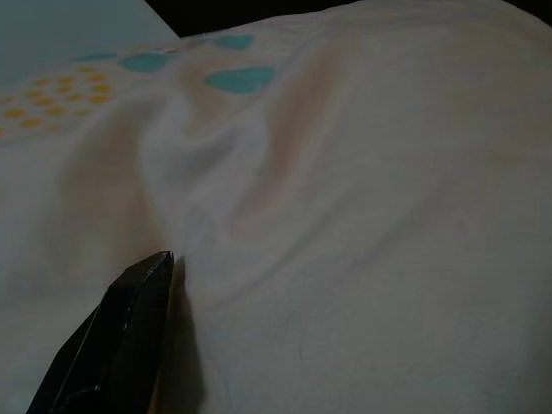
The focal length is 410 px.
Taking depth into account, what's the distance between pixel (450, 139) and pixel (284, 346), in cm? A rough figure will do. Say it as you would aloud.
five centimetres

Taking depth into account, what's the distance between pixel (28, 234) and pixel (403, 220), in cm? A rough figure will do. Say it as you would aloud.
nine centimetres

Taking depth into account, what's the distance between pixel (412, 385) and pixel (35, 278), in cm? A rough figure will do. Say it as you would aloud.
nine centimetres

